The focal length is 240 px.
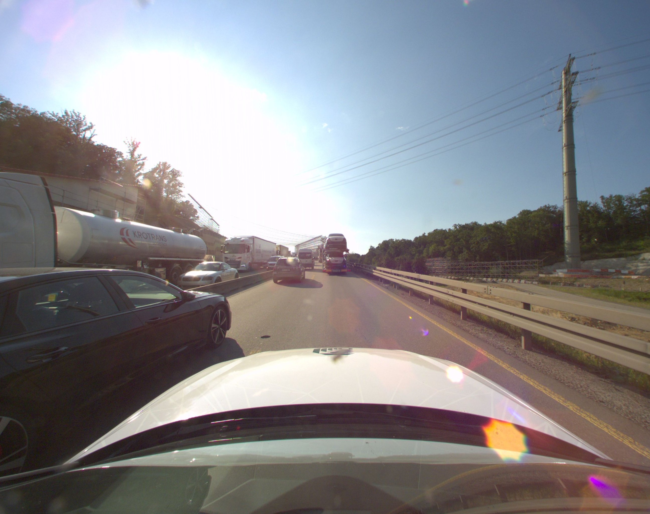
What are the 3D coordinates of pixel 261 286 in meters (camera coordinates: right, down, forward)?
(-3.66, 1.66, 13.14)

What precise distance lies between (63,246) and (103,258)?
1406mm

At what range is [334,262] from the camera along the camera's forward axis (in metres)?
21.2

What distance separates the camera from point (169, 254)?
13.4m

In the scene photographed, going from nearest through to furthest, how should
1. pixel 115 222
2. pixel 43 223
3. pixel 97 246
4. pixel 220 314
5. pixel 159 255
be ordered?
pixel 220 314
pixel 43 223
pixel 97 246
pixel 115 222
pixel 159 255

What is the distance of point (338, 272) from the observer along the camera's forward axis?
2427cm

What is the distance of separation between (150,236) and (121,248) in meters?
1.86

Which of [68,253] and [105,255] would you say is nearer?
[68,253]

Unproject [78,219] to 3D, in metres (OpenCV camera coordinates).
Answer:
(-8.88, -1.24, 8.59)

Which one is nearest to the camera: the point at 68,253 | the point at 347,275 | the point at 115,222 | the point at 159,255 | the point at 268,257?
the point at 68,253

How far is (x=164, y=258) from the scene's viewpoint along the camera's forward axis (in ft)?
42.9

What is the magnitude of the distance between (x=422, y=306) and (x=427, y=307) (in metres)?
0.19

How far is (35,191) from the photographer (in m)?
7.03

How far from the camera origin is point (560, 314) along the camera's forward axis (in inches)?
1253

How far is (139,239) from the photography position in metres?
11.1

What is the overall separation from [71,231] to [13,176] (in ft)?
7.32

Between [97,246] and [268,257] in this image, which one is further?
[268,257]

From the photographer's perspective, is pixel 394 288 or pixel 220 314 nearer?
pixel 220 314

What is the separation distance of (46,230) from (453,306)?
12.6 metres

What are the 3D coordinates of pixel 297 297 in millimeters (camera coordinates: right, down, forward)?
(-1253, 1620, 9553)

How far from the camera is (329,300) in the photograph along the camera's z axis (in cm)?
877

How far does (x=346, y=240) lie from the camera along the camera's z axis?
21282mm

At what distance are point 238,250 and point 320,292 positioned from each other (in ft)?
62.8
